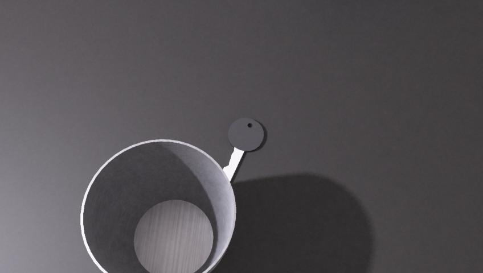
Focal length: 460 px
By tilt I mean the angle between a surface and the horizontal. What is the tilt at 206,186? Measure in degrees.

81

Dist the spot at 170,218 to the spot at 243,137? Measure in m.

0.083

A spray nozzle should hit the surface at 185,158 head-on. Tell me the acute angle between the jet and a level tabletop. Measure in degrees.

3

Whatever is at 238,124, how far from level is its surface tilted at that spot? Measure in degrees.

0

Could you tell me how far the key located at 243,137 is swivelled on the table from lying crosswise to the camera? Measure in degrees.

75

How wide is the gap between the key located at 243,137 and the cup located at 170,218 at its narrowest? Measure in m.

0.024

